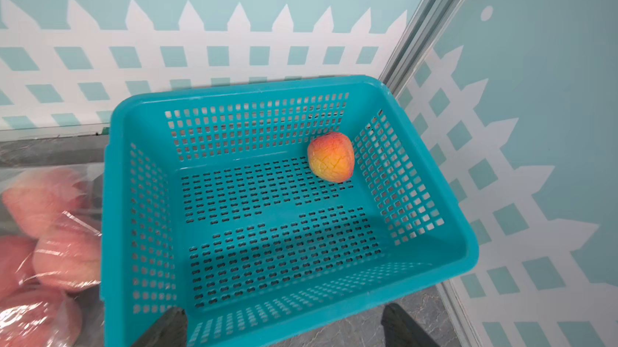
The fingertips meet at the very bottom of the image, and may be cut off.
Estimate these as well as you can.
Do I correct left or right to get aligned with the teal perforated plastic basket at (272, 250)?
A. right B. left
B. left
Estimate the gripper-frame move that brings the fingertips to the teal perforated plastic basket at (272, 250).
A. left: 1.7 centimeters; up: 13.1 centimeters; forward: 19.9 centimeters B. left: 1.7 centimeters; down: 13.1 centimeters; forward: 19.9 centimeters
B. left: 1.7 centimeters; down: 13.1 centimeters; forward: 19.9 centimeters
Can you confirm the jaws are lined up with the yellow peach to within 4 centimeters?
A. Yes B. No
B. No
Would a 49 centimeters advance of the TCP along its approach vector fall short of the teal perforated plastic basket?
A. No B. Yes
A. No
